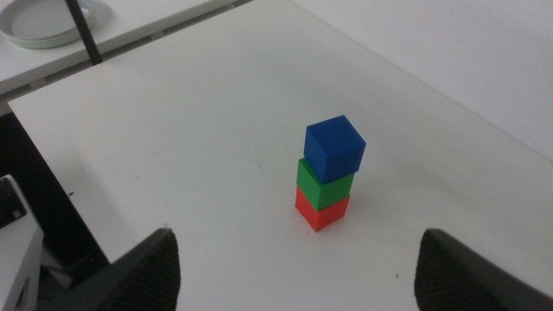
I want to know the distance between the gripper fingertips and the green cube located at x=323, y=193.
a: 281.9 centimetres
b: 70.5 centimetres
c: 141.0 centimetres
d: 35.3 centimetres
d
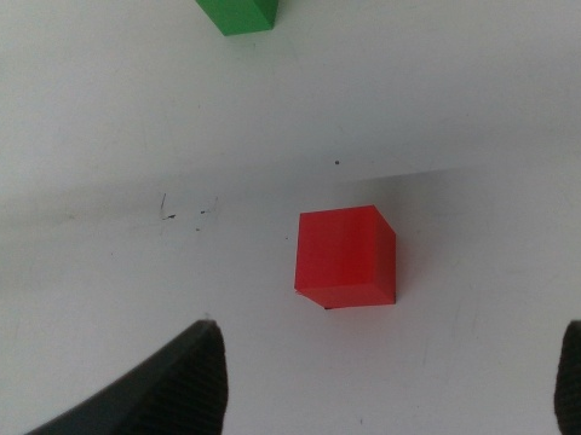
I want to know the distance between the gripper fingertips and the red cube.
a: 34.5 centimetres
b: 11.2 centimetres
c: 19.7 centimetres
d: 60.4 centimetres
c
